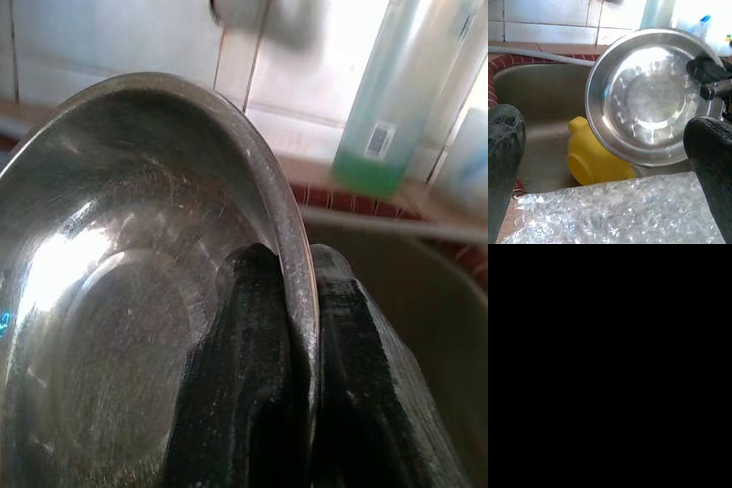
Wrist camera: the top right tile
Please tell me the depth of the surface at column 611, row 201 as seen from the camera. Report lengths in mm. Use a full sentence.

The estimated depth of the surface at column 611, row 201 from the camera is 138 millimetres.

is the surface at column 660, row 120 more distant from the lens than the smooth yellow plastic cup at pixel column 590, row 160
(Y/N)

N

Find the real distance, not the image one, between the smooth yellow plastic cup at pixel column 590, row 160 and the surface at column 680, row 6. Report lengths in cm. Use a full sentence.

The actual distance between the smooth yellow plastic cup at pixel column 590, row 160 and the surface at column 680, row 6 is close to 45.4 centimetres.

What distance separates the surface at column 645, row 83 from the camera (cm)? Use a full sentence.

In camera coordinates, the surface at column 645, row 83 has a depth of 27.5 centimetres.

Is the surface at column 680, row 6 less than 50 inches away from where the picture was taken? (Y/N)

Y

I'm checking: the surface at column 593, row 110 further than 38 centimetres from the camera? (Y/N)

N

